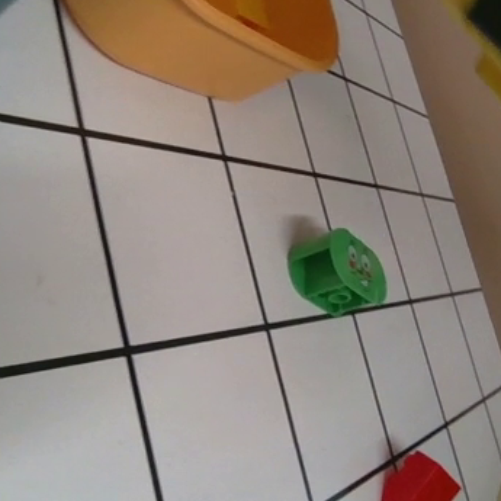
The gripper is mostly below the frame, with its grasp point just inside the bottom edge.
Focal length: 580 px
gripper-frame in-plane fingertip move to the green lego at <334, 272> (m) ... right: 0.071 / down: 0.075
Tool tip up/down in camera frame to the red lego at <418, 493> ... down
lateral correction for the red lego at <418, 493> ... right
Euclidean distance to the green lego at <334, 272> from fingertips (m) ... 0.255
